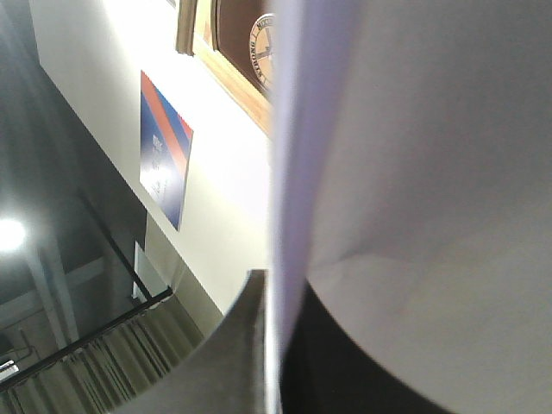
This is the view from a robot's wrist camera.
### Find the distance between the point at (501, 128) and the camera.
About 0.261 m

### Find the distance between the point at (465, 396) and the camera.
About 0.359 m

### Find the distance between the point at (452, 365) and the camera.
About 0.370 m

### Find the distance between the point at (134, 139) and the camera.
About 1.645 m

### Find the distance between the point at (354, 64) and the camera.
About 0.235 m

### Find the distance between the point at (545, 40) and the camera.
About 0.242 m

